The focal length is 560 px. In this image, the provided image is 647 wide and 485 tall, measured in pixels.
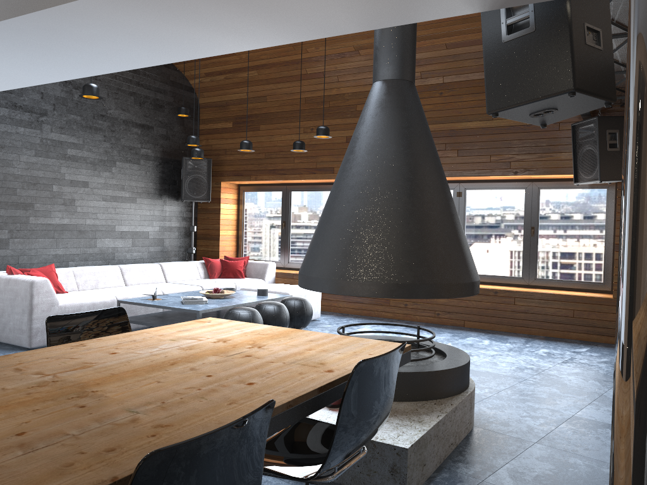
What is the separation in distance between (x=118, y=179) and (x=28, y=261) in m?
1.76

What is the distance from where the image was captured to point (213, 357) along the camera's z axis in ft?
7.12

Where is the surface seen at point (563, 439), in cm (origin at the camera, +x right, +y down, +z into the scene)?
(146, 120, 340)

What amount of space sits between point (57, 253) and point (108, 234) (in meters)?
0.84

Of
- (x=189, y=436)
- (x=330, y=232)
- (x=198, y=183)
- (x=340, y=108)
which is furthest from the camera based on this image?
(x=198, y=183)

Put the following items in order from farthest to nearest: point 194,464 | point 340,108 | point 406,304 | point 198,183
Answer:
point 198,183, point 340,108, point 406,304, point 194,464

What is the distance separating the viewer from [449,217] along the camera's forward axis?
135 inches

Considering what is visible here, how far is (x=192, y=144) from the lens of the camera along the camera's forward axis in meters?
6.96

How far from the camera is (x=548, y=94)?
97.2 inches

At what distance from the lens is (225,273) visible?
27.6 ft

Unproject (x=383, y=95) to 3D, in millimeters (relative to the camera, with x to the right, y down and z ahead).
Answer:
(382, -936, 3581)

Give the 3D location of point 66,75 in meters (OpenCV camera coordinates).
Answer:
(-1.79, -1.15, 3.89)

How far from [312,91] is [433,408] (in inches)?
244

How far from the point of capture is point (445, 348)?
3899 mm

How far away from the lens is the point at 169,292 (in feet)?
22.2

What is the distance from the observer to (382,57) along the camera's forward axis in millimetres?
3624

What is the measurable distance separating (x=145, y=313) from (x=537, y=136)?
5.12 m

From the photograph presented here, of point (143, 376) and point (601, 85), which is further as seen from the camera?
point (601, 85)

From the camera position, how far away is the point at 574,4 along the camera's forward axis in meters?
2.43

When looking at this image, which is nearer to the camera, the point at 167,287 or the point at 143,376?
the point at 143,376

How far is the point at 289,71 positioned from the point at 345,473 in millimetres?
6760

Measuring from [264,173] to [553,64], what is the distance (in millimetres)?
6692
